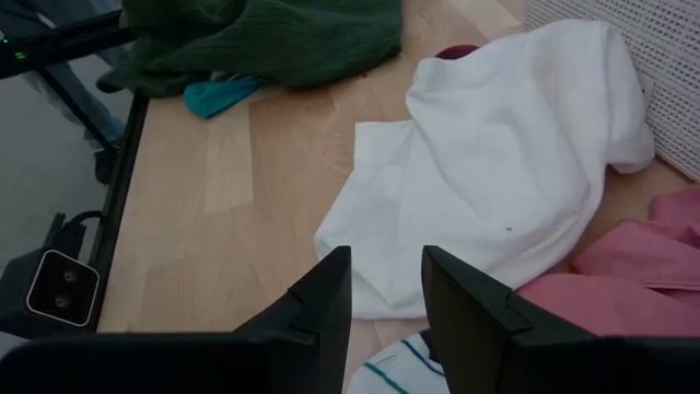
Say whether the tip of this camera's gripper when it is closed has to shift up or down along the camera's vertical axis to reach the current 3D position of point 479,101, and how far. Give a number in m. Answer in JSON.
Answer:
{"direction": "up", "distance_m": 0.088}

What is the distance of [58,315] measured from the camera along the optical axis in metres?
0.217

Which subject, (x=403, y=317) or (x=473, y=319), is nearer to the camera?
(x=473, y=319)

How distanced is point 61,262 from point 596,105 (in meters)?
0.357

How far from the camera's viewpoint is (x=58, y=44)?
0.531m

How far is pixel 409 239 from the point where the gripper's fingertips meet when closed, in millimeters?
107

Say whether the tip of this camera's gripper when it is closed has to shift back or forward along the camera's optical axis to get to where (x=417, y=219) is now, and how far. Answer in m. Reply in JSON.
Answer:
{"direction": "forward", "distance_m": 0.107}

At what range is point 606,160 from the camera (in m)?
0.213

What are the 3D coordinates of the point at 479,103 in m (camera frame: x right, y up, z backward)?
(0.091, 0.068, -0.252)

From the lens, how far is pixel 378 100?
343 mm

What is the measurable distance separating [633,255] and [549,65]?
128 millimetres

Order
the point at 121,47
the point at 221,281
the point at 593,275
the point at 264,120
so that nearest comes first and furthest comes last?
1. the point at 593,275
2. the point at 221,281
3. the point at 264,120
4. the point at 121,47

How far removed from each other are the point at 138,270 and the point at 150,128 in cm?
18.0

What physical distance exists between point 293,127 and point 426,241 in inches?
7.42

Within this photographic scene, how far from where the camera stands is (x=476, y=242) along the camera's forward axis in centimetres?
20.2

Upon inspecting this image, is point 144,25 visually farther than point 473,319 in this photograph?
Yes

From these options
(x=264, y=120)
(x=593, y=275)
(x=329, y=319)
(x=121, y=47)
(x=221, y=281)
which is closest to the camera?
(x=329, y=319)

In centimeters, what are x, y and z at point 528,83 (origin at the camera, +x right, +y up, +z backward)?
(11.4, 7.4, -22.8)

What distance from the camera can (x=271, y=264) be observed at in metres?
0.252

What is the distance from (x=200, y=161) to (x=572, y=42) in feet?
1.029

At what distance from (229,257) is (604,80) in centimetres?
27.8

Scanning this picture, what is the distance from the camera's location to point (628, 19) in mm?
230

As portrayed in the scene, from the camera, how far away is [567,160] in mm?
208

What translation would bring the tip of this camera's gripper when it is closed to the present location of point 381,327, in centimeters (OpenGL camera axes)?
(0.6, -5.7, -9.9)

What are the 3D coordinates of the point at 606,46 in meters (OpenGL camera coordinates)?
(0.165, 0.099, -0.228)

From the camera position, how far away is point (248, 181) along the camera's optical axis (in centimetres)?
30.6
